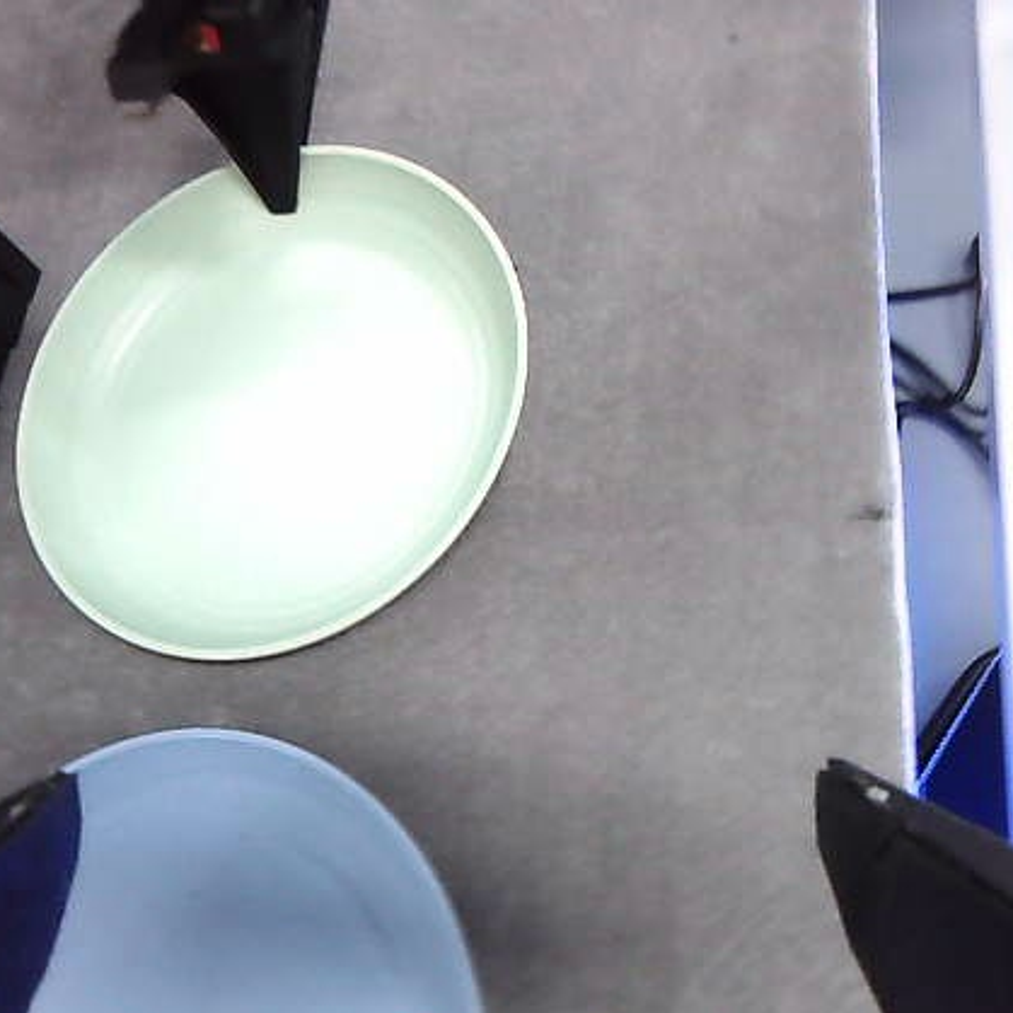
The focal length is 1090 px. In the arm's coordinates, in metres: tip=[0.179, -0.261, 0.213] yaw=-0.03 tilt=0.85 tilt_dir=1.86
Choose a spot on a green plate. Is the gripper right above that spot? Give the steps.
Green plate: pixel (274, 404)
Spot straight below the gripper: (704, 968)
Error right in the picture ≈ -0.138 m
Error up in the picture ≈ 0.210 m
Picture right, in the arm's axes = (cos(yaw), sin(yaw)) = (cos(-0.03), sin(-0.03)) = (1.000, -0.030)
Picture up, in the arm's axes = (-sin(yaw), cos(yaw)) = (0.030, 1.000)
Move = error right × picture right + error up × picture up = -0.138 × (1.000, -0.030) + 0.210 × (0.030, 1.000) = (-0.132, 0.214) m
Target = tip + move = (0.179, -0.261) + (-0.132, 0.214) = (0.047, -0.047) m
Length of the move = √((-0.132)² + 0.214²) = 0.251 m
Lined up (within 0.02 m)? 0.251 ≥ 0.02, so no
